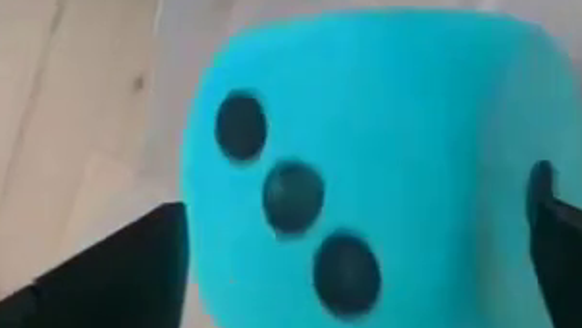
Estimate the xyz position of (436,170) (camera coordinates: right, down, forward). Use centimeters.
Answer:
(2.8, 0.1, 11.9)

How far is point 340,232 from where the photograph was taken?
129 mm

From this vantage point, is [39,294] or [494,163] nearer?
[39,294]

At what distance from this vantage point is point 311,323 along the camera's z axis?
0.448 ft

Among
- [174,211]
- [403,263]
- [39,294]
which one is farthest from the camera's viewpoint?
[403,263]

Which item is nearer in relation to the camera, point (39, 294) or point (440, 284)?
point (39, 294)

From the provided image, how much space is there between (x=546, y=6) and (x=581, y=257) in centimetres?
12.1

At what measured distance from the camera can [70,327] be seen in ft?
0.219

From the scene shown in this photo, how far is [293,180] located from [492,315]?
0.047 meters

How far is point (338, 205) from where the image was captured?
0.422 feet

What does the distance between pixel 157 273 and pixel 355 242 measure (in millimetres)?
49

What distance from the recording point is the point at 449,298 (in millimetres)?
122

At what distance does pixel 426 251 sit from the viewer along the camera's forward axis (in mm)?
121

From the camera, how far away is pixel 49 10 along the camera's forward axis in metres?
0.283

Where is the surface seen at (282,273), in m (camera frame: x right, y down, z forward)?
(-0.002, 0.023, 0.139)

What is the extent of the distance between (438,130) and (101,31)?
0.637ft

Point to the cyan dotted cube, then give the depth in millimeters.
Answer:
(378, 224), 125 millimeters

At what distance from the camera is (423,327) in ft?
0.410
